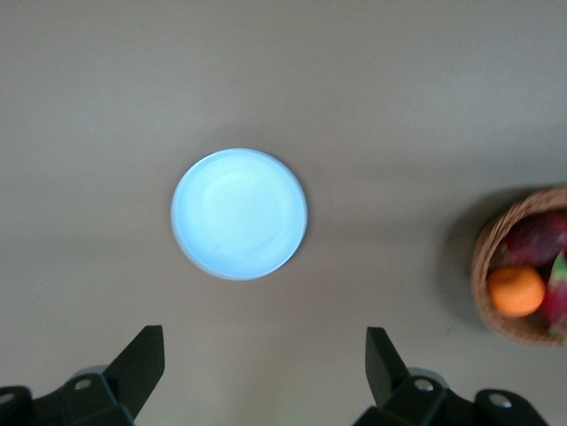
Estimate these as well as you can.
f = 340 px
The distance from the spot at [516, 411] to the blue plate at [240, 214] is 46.8 centimeters.
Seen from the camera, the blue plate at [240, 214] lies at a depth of 53.6 centimeters.
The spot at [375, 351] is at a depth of 13.1 centimeters.
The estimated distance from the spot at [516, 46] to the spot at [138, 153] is 57.1 centimeters.
